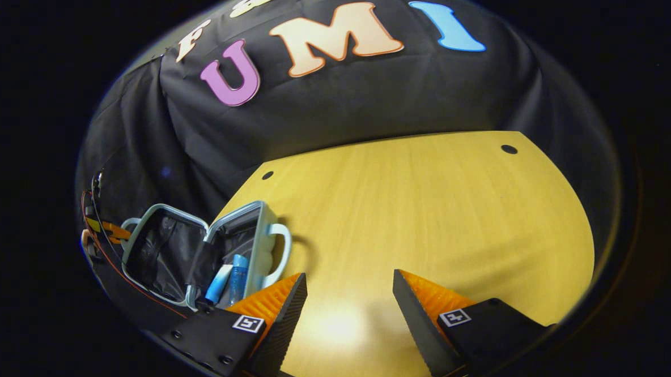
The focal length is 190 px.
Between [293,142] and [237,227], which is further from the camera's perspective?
[293,142]

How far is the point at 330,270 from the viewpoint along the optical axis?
30.4 cm

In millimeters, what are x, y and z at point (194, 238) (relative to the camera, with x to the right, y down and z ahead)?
(-386, 141, 364)

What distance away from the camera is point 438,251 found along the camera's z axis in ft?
0.851

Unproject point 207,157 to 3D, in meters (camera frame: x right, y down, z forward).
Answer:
(-0.714, -0.208, 0.823)

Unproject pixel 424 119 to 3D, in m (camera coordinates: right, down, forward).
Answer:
(0.291, -0.270, 0.520)

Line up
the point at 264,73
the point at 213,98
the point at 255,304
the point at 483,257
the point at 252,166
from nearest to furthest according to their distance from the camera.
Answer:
the point at 255,304, the point at 483,257, the point at 264,73, the point at 213,98, the point at 252,166

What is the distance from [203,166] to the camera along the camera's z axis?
0.866 metres

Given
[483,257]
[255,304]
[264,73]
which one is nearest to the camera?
[255,304]

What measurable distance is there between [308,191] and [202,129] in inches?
28.67

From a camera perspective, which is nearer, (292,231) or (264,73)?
(292,231)

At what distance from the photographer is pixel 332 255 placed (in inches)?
13.07

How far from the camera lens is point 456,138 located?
1.680ft

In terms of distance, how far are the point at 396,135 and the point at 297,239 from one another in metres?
0.502

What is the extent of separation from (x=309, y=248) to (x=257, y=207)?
174mm

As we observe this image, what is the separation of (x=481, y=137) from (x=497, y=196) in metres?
0.345

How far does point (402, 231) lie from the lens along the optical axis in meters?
0.320

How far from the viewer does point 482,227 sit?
0.251 metres

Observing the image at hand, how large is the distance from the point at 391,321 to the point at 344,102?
649 millimetres

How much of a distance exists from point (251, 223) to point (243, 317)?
41.2 centimetres

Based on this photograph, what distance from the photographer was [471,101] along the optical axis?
1.359 feet

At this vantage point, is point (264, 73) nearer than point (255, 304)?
No

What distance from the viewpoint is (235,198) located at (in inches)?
27.54
